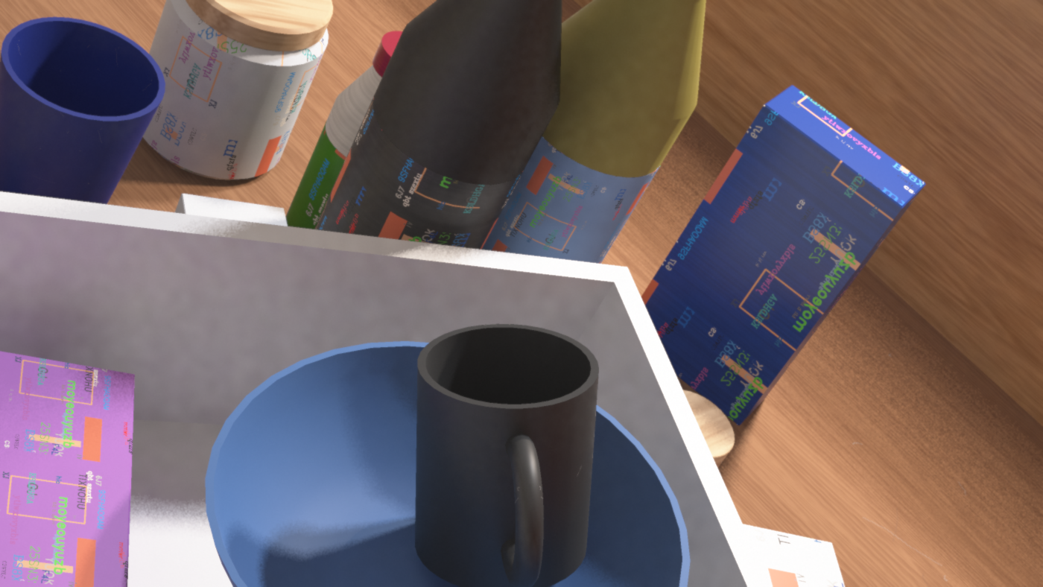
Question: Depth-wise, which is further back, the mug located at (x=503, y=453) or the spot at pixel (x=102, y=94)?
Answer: That would be the spot at pixel (x=102, y=94).

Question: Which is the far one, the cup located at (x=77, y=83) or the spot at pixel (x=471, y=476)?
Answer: The cup located at (x=77, y=83) is deeper.

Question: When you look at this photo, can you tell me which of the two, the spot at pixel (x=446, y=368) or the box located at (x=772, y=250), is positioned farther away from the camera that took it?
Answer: The box located at (x=772, y=250) is farther.

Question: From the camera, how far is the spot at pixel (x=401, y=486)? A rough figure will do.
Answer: That's 0.65 m.

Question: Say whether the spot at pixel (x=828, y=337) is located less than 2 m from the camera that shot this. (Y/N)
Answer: Y

